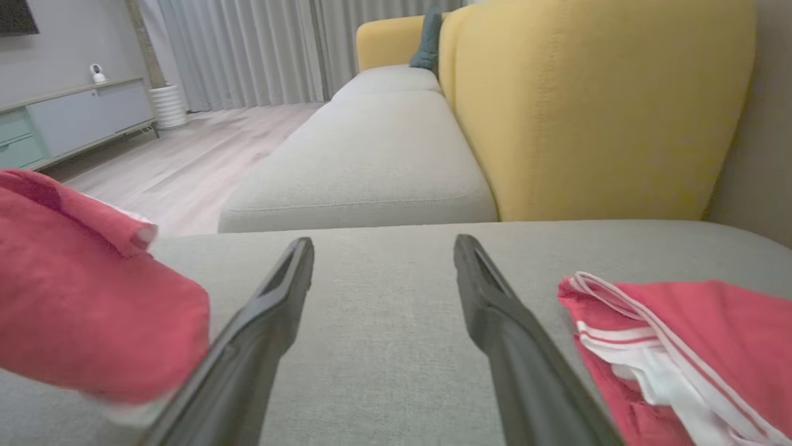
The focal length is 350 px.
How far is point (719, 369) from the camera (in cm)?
20.4
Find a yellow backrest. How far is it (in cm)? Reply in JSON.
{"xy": [605, 57], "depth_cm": 45.2}
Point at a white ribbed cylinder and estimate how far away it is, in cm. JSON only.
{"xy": [165, 96], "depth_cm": 310.2}
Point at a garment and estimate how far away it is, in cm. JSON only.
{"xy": [55, 299], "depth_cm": 16.5}
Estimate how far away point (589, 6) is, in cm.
44.2
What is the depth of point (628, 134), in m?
0.489
